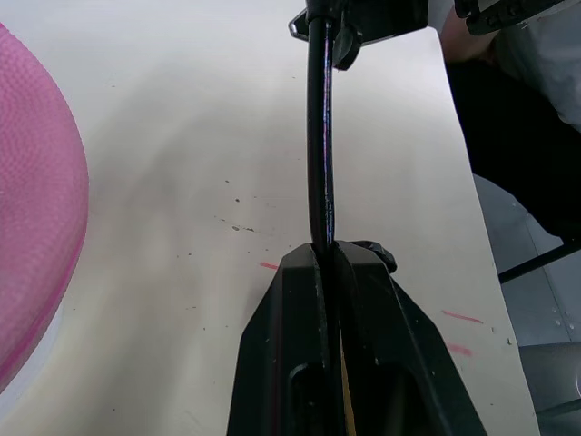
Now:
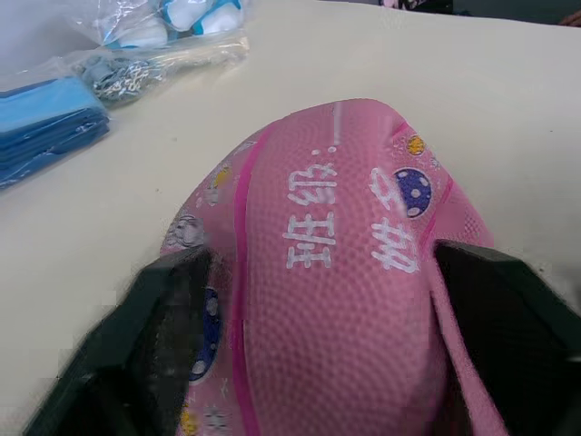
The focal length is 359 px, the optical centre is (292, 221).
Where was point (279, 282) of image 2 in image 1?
moved
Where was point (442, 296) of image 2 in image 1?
out of view
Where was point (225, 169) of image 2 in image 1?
out of view
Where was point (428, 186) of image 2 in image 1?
moved
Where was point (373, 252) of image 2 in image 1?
moved
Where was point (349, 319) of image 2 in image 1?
moved
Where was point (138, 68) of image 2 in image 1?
out of view
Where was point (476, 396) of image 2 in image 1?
out of view
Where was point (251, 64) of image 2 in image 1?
out of view
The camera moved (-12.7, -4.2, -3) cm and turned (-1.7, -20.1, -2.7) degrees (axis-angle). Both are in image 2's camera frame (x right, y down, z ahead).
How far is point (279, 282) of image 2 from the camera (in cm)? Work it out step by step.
Match in image 1: it moved, so can't triangulate
Depth ~ 8.0 cm
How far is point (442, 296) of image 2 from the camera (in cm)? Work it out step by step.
Match in image 1: out of view, so can't triangulate
Depth ~ 8.6 cm
